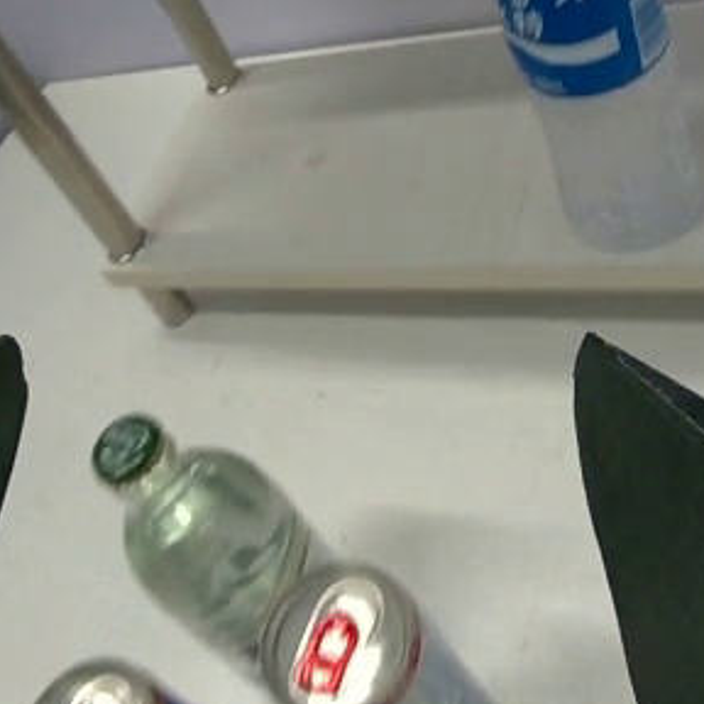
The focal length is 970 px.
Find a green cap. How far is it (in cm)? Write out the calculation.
Location: (125, 453)
Edges: (100, 476), (155, 421)
Apparent size = √((155 − 100)² + (476 − 421)²) = 78 px
Physical size ≈ 2.7 cm
Depth = focal length × physical size / apparent size = 970 × 2.7 / 78 = 33.6 cm
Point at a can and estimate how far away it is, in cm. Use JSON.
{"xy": [360, 668], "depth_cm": 28.8}
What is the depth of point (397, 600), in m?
0.298
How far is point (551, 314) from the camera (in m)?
0.519
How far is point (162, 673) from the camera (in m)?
0.464
